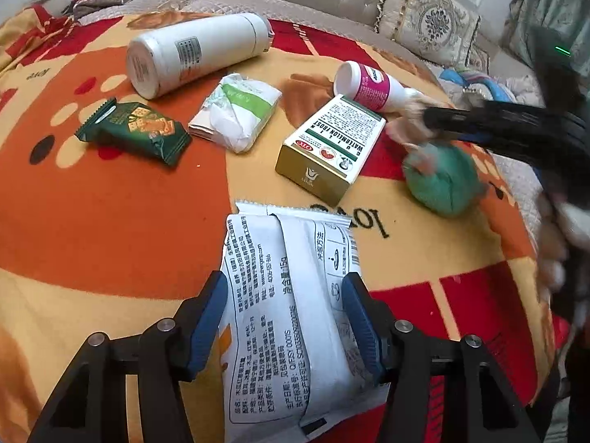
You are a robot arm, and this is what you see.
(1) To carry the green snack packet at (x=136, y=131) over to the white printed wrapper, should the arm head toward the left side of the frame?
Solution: no
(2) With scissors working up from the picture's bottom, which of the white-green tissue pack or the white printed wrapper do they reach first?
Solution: the white printed wrapper
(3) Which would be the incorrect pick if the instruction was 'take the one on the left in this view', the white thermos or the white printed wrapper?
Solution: the white printed wrapper
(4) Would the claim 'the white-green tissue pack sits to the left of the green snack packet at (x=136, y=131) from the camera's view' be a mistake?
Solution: yes
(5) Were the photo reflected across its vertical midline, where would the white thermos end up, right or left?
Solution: right
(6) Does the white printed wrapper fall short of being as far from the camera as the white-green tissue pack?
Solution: yes
